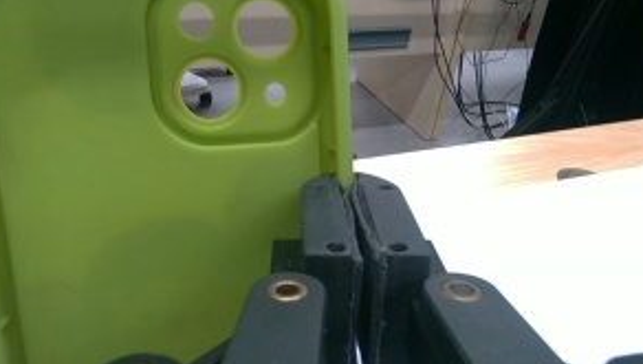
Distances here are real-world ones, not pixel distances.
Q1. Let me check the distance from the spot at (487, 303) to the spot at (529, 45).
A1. About 1.8 metres.

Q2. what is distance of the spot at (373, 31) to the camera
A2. About 1.4 metres from the camera.

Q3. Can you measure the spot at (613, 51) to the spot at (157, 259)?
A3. That's roughly 1.5 metres.

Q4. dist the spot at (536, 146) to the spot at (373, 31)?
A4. I get 1.1 metres.

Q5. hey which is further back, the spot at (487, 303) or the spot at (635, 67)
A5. The spot at (635, 67) is the farther one.

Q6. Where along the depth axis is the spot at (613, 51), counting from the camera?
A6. The camera is 1.3 metres from the spot at (613, 51).

